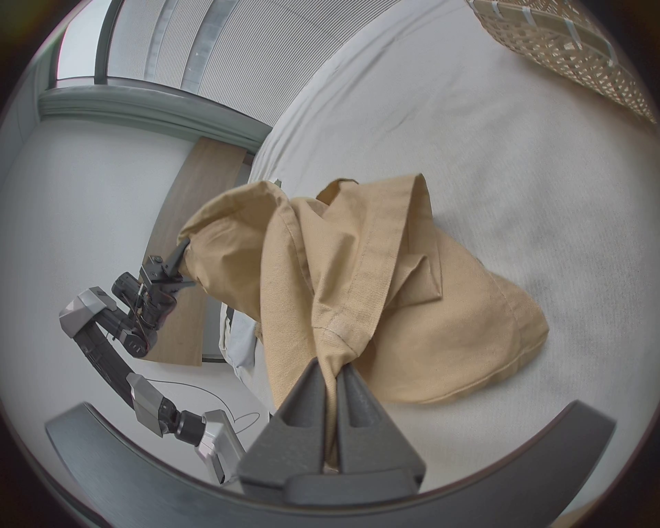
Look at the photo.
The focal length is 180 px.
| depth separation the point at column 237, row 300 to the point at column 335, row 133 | 0.078 meters |
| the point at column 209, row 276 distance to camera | 0.217 meters |
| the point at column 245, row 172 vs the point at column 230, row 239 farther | the point at column 245, row 172 |
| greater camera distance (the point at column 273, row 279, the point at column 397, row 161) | the point at column 397, row 161 |
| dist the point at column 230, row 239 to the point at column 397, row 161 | 0.232 meters |
